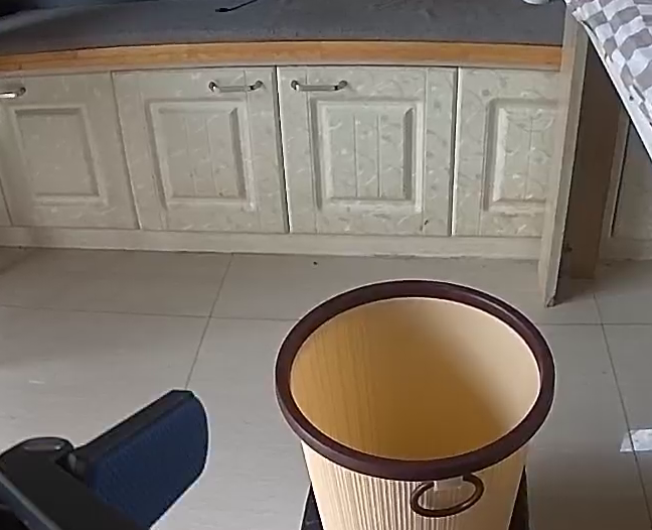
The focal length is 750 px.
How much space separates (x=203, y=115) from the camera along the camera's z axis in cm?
149.2

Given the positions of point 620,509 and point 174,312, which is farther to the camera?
point 174,312

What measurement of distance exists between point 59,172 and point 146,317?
0.398 meters

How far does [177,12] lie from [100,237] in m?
0.552

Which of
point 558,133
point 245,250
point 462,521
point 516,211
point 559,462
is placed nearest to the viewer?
point 462,521

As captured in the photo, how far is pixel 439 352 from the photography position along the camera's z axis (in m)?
0.780

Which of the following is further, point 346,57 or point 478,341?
point 346,57

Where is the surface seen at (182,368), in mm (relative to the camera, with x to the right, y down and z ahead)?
(-276, 196, 1409)

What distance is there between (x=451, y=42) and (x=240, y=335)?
27.05 inches

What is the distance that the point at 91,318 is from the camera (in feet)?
5.043

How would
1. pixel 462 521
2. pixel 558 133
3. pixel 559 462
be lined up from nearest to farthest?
pixel 462 521, pixel 559 462, pixel 558 133

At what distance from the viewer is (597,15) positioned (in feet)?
2.583

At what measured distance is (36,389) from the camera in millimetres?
1372

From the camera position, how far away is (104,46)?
139.5cm

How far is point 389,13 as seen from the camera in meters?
1.405

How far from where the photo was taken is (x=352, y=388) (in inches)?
31.21

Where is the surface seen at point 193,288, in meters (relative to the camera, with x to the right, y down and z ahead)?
(-0.285, 0.052, 1.598)

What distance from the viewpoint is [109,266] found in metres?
1.682

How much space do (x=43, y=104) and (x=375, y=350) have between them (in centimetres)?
108.2

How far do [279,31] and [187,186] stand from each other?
412 millimetres

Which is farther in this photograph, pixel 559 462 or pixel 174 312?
pixel 174 312

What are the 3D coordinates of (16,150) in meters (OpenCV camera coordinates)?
(-0.713, -0.246, 1.598)

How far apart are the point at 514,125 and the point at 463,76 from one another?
0.484 feet
